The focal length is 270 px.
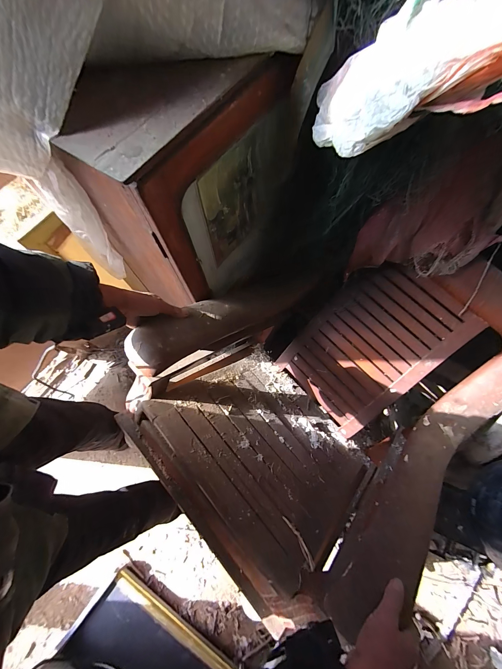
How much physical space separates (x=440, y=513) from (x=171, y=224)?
1.037 m

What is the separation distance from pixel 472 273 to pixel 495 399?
31.9 centimetres

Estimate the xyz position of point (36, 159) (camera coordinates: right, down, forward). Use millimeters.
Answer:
(-317, -254, 448)

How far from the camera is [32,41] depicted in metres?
0.333

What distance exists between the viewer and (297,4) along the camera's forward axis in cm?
41.5

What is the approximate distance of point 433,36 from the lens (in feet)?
1.148

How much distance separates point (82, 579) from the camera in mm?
1016

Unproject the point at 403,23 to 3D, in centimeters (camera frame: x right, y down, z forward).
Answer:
(19.6, -38.7, 37.0)

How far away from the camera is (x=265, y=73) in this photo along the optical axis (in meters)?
0.455

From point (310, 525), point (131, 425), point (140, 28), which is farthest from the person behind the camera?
point (131, 425)

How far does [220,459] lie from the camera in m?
0.624

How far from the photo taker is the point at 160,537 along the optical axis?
1055 mm

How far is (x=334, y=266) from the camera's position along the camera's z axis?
0.797m

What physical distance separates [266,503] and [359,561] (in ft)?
0.793

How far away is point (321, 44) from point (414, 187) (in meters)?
0.278

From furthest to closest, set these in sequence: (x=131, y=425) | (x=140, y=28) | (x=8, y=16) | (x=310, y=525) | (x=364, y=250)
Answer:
(x=131, y=425)
(x=364, y=250)
(x=310, y=525)
(x=140, y=28)
(x=8, y=16)

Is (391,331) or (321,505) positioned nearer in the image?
(321,505)

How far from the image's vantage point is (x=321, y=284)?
33.43 inches

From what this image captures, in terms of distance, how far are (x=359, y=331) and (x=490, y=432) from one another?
1.481 ft

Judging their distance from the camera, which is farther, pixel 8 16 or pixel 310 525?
pixel 310 525

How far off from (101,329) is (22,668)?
1437mm

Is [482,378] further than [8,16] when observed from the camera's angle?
Yes

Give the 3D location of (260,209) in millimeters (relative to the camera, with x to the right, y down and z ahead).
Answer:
(28, -302, 702)
